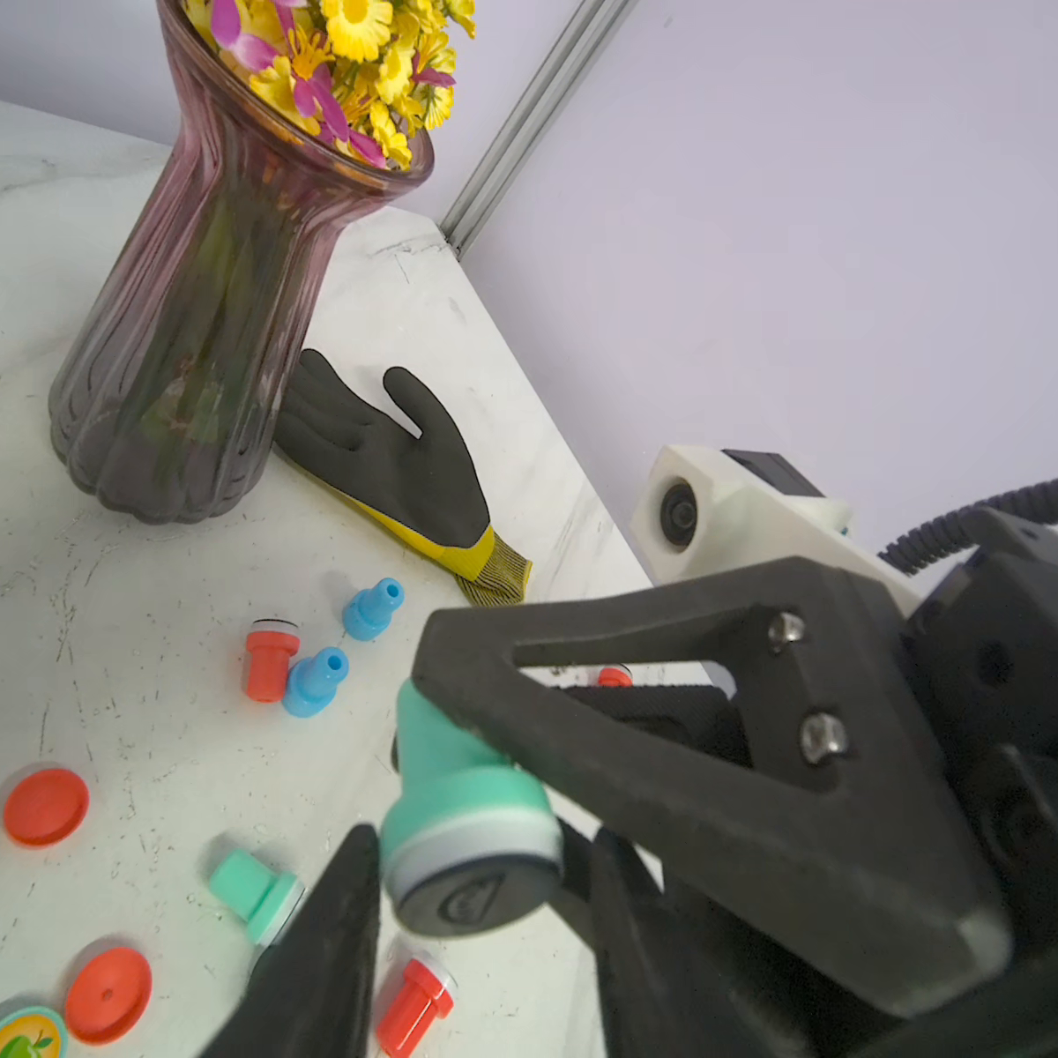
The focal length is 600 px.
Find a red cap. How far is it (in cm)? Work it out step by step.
Location: (45, 809)
Opposite edges: (26, 778), (65, 836)
Apparent size = √((65 - 26)² + (836 - 778)²) = 70 px
Physical size ≈ 2.6 cm
Distance from the camera = focal length · physical size / apparent size = 600 · 2.6 / 70 = 22.3 cm
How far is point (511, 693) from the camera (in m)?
0.094
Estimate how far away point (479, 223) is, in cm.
74.4
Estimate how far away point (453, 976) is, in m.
0.297
